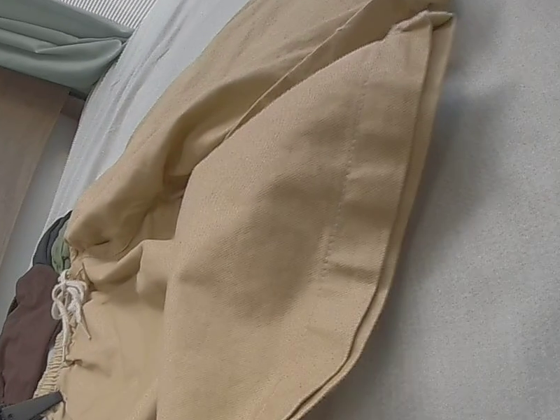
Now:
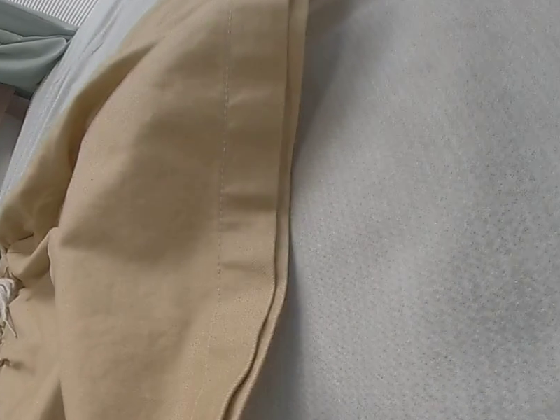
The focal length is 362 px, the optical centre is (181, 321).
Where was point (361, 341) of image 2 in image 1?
[472, 377]
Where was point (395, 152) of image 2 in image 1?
[505, 212]
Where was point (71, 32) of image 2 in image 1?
[126, 34]
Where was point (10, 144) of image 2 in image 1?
[65, 143]
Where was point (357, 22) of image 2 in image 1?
[465, 76]
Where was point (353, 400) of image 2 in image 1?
out of view
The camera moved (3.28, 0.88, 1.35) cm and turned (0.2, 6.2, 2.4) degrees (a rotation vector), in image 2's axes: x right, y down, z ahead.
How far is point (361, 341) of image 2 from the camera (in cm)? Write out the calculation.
Match in image 1: (472, 377)
Lens distortion: too large to triangulate
Estimated depth ~ 8.8 cm
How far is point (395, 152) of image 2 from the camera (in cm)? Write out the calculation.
Match in image 1: (505, 212)
Lens distortion: too large to triangulate
Estimated depth ~ 8.9 cm
